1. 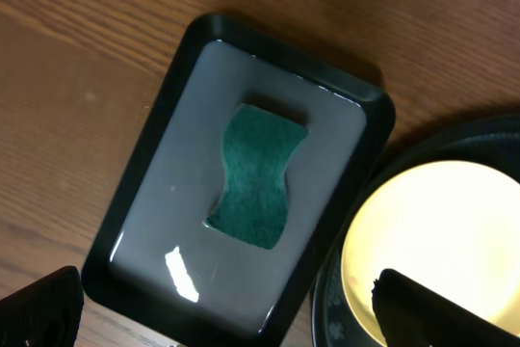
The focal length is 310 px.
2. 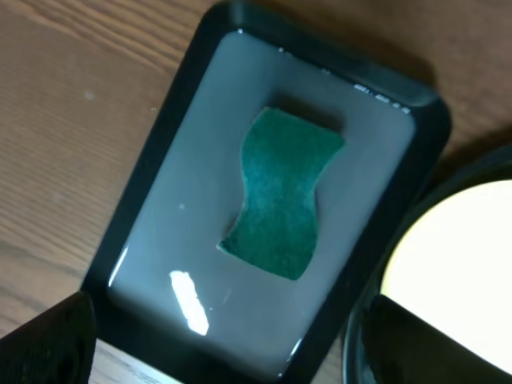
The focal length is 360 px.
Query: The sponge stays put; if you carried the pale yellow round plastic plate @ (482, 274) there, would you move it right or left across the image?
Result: left
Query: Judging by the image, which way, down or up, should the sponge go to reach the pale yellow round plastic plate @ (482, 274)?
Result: down
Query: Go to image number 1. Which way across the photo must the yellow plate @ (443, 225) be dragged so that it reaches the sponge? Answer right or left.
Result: left
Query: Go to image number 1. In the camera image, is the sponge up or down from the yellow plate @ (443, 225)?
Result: up
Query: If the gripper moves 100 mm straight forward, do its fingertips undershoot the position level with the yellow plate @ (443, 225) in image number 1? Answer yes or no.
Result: Yes.
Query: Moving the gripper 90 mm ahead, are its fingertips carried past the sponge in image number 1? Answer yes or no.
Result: No.
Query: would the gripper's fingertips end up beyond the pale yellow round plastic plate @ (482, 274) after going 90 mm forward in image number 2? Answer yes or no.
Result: No.
